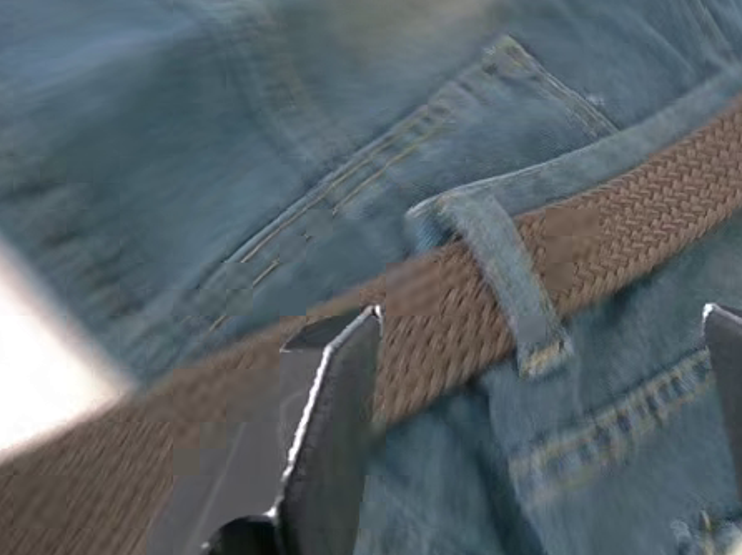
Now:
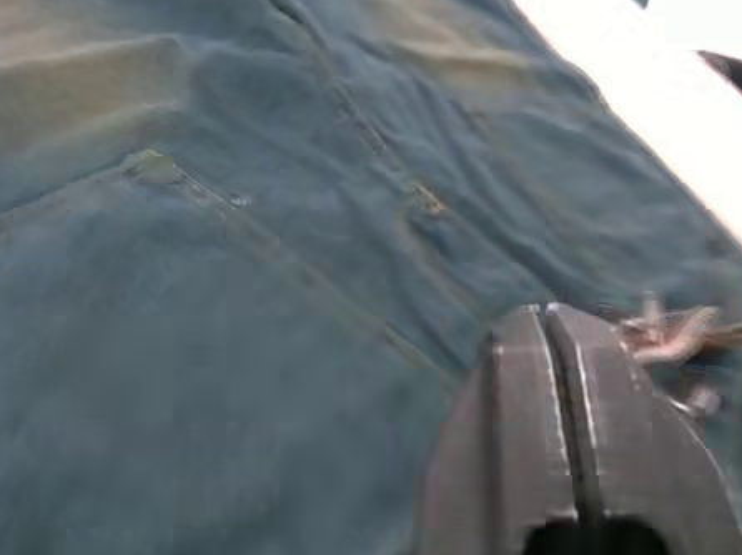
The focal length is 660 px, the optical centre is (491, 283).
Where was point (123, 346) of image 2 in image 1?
[354, 172]
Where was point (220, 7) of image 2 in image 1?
out of view
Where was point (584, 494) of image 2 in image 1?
on the gripper
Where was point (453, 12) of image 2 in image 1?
out of view
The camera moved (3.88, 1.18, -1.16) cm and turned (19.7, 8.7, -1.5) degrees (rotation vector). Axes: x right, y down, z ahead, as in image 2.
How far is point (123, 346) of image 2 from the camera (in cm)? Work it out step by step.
Match in image 1: (354, 172)
Lens distortion: small
With the camera's turn undone = (354, 172) rotated by (-19.7, -8.7, 1.5) degrees = (244, 397)
Parallax in x = 244 - 123 = 121 px
Pixels from centre = 244 - 491 = -247 px
Depth = (focal length * move right - pixels from centre * move ahead) / parallax = (660 * 3.88 - (-247) * (-1.16)) / 121 = (2560.8 - 286.52) / 121 = 2274.28 / 121 = 18.8 cm
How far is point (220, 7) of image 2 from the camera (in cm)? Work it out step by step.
Match in image 1: out of view, so can't triangulate
Estimated depth: about 31.0 cm
